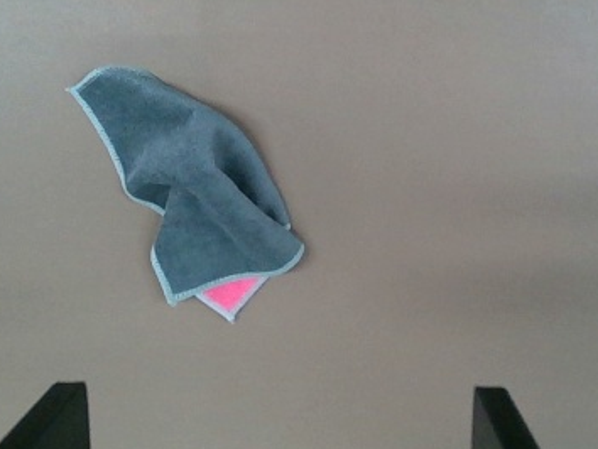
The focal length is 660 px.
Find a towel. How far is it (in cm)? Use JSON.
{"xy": [184, 161], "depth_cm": 51.2}
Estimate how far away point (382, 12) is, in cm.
54.9
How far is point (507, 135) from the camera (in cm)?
56.8
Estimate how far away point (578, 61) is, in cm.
55.9
